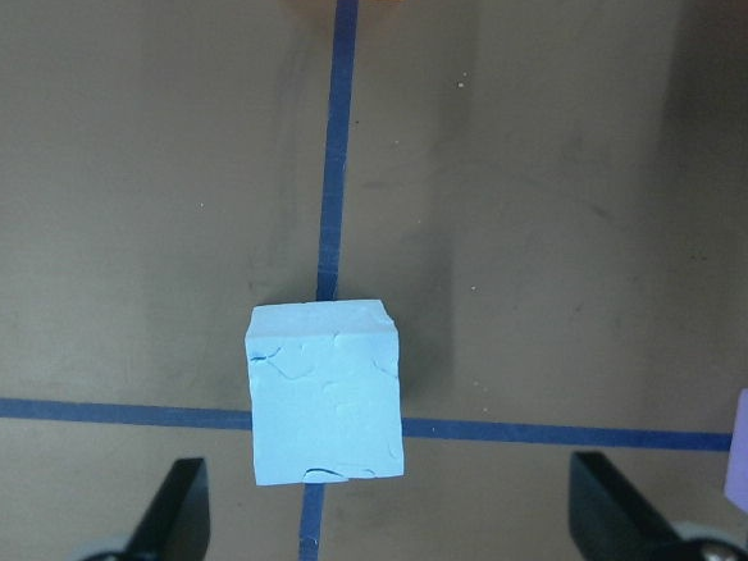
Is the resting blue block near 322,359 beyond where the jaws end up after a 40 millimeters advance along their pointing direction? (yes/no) Yes.
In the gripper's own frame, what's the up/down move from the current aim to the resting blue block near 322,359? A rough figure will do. Up by 11 millimeters.
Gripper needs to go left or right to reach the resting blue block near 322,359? Left.
